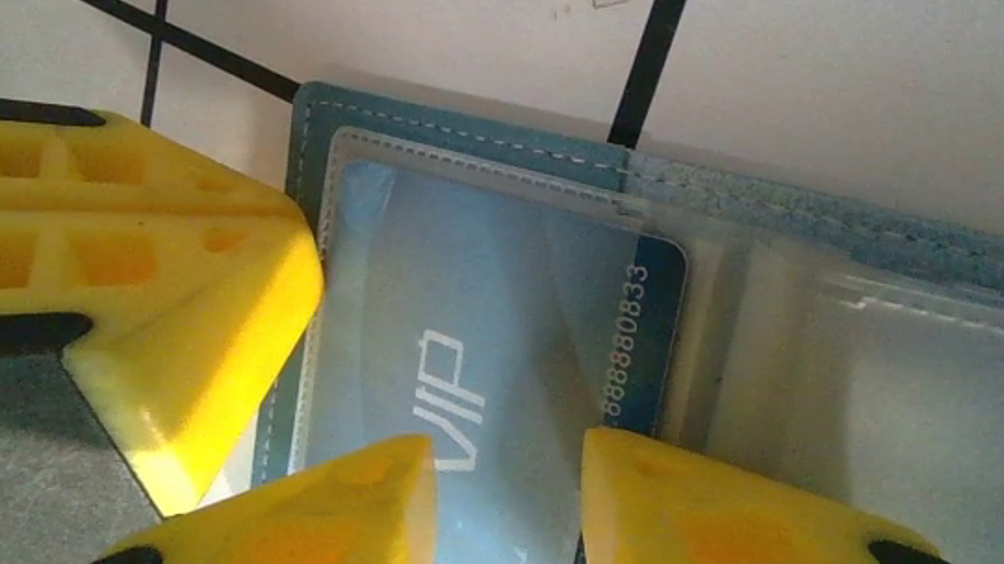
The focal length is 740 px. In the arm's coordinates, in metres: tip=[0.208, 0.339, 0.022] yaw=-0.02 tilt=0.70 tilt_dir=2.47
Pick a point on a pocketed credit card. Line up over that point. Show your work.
Pocketed credit card: pixel (494, 323)
Where the gripper would land: (533, 454)
Error right in the picture ≈ -0.005 m
Error up in the picture ≈ 0.017 m
Picture right, in the arm's axes = (cos(yaw), sin(yaw)) = (cos(-0.02), sin(-0.02)) = (1.000, -0.020)
Picture up, in the arm's axes = (-sin(yaw), cos(yaw)) = (0.020, 1.000)
Move = error right × picture right + error up × picture up = -0.005 × (1.000, -0.020) + 0.017 × (0.020, 1.000) = (-0.005, 0.017) m
Goal = tip + move = (0.208, 0.339) + (-0.005, 0.017) = (0.203, 0.356) m
Distance to move = √((-0.005)² + 0.017²) = 0.018 m
Lined up already (within 0.02 m)? 0.018 < 0.02, so yes
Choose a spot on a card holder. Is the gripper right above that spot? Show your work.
Card holder: pixel (886, 360)
Where the gripper would land: (533, 454)
Error right in the picture ≈ 0.042 m
Error up in the picture ≈ 0.018 m
Picture right, in the arm's axes = (cos(yaw), sin(yaw)) = (cos(-0.02), sin(-0.02)) = (1.000, -0.020)
Picture up, in the arm's axes = (-sin(yaw), cos(yaw)) = (0.020, 1.000)
Move = error right × picture right + error up × picture up = 0.042 × (1.000, -0.020) + 0.018 × (0.020, 1.000) = (0.042, 0.017) m
Goal = tip + move = (0.208, 0.339) + (0.042, 0.017) = (0.250, 0.356) m
Distance to move = √(0.042² + 0.017²) = 0.045 m
Lined up (within 0.02 m)? 0.045 ≥ 0.02, so no
